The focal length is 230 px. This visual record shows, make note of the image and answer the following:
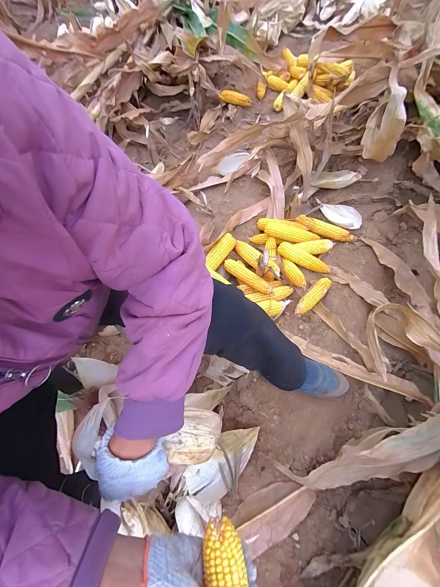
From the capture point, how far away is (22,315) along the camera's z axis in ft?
0.654

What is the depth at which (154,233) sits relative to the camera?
0.198m

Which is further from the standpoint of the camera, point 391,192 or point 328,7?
point 328,7

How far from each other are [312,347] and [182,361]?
1.599 feet

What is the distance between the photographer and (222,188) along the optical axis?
1047mm

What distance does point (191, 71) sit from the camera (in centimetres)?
104.0

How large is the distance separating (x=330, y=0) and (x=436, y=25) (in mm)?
1335

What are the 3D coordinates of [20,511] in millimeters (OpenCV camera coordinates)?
(-205, 224, 235)

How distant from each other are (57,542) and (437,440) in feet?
2.124

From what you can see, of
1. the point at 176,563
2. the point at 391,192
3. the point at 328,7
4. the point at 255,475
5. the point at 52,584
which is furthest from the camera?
the point at 328,7

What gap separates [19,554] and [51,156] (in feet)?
1.117

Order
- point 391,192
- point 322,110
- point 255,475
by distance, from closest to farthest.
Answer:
point 255,475
point 322,110
point 391,192

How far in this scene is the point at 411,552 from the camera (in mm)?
296

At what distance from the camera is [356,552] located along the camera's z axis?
54.3 cm

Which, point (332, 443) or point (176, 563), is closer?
point (176, 563)

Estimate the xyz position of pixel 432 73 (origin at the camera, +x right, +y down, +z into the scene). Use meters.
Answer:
(0.749, -0.774, 0.807)

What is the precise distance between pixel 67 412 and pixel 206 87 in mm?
1431

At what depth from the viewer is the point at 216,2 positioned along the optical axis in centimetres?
132.3

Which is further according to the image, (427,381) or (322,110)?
(322,110)

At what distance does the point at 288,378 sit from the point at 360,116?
1346mm

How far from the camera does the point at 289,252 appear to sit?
814 millimetres

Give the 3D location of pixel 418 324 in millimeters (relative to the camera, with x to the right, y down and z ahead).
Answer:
(427, 66, 493)

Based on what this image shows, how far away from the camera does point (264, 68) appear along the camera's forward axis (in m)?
1.332
